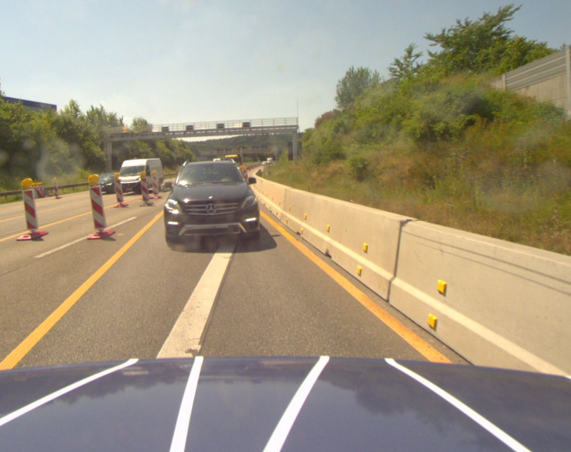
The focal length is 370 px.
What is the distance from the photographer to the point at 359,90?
4989 centimetres

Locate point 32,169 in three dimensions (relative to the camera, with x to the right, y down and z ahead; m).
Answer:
(-26.62, -5.65, 33.80)

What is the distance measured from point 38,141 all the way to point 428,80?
37.7 m

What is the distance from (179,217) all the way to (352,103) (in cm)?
4279

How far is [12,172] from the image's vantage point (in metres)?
29.9

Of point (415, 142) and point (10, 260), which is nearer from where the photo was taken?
point (10, 260)

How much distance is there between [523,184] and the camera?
458 inches

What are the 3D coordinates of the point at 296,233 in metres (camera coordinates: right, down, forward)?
(0.14, 0.13, 8.54)

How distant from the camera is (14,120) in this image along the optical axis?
34.3 metres

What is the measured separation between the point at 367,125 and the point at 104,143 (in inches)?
1843

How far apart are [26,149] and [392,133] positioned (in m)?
33.0

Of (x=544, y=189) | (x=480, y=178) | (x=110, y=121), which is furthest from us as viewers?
(x=110, y=121)

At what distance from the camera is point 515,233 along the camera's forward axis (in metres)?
8.69

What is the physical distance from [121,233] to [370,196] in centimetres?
802

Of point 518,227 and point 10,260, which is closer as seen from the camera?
point 10,260

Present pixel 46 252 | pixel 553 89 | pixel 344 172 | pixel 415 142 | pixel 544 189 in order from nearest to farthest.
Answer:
1. pixel 46 252
2. pixel 544 189
3. pixel 415 142
4. pixel 553 89
5. pixel 344 172

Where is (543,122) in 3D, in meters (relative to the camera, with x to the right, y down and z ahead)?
(9.70, -4.23, 16.84)

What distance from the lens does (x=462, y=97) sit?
1749 centimetres

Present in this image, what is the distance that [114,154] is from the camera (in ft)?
157

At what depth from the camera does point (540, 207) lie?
405 inches

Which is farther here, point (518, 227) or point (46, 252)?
point (518, 227)

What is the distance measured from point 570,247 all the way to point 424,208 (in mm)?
4880

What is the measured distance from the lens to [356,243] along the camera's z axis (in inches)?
216
